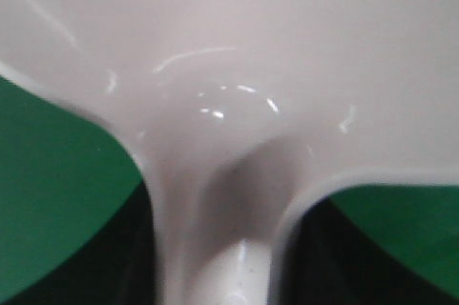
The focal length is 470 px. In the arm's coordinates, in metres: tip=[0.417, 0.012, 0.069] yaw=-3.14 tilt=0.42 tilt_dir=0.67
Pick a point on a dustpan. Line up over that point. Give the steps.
Dustpan: at (246, 48)
Where the gripper would land: (223, 201)
Offset right in the image ≈ -0.002 m
Offset up in the image ≈ 0.033 m
Image right, in the arm's axes = (cos(yaw), sin(yaw)) = (cos(-3.14), sin(-3.14)) = (-1.000, -0.002)
Image up, in the arm's axes = (-sin(yaw), cos(yaw)) = (0.002, -1.000)
Move = offset right · image right + offset up · image up = -0.002 · (-1.000, -0.002) + 0.033 · (0.002, -1.000) = (0.002, -0.033) m
Goal = tip + move = (0.417, 0.012) + (0.002, -0.033) = (0.419, -0.021) m
Distance to move = √(0.002² + (-0.033)²) = 0.033 m
Lined up before the move (within 0.02 m)? 0.033 ≥ 0.02, so no
